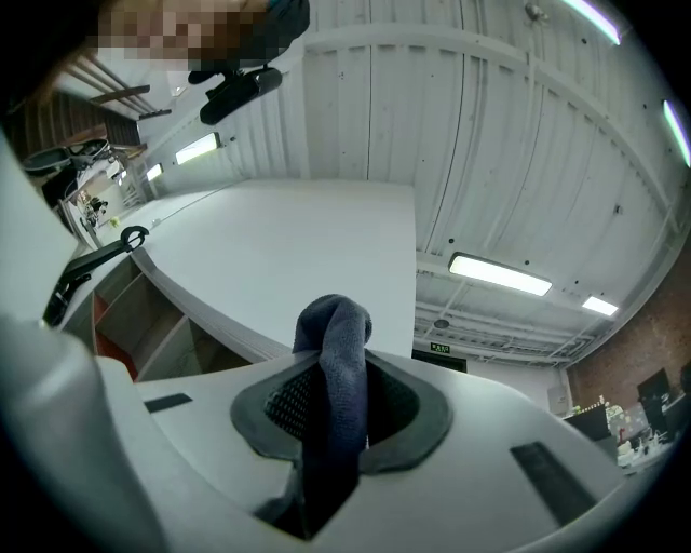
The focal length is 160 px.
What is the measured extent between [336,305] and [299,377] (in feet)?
0.163

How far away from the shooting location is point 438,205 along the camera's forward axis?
4.468ft

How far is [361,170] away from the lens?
4.591 ft

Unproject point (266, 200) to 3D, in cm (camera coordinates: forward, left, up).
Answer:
(98.1, 53.4, 48.2)

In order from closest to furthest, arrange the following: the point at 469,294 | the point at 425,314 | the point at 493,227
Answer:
the point at 493,227 → the point at 469,294 → the point at 425,314

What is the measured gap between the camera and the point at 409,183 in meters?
1.334

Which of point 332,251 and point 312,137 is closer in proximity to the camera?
point 332,251

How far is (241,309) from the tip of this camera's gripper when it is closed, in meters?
0.347

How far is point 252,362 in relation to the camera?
0.150 meters

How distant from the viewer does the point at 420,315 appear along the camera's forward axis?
219.1 cm

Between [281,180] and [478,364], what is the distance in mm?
4246

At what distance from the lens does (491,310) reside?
1.797m

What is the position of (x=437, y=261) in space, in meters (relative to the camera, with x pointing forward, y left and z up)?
(1.617, -0.985, 0.111)

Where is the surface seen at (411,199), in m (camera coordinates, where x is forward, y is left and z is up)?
(0.998, -0.441, 0.489)

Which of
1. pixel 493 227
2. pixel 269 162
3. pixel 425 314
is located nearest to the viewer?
pixel 493 227

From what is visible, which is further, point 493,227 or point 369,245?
point 493,227

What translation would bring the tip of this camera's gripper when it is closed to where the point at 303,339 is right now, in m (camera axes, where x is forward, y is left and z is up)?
(0.002, 0.023, 0.006)

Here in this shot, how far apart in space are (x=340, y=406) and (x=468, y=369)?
3.606 m

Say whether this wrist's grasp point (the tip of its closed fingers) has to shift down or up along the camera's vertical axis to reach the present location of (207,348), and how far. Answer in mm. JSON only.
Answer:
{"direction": "down", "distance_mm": 82}

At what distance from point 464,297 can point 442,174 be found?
1.512 m

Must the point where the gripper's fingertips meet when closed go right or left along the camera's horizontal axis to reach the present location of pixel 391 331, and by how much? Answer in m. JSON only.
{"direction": "right", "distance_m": 0.100}

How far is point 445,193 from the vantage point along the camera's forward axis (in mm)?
1272

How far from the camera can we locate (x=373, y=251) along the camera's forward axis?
52.6 cm

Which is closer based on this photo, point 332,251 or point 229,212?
point 332,251

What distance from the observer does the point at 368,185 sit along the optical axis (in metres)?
1.250

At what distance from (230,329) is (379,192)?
1.156 meters

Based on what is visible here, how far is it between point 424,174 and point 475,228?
2.416 ft
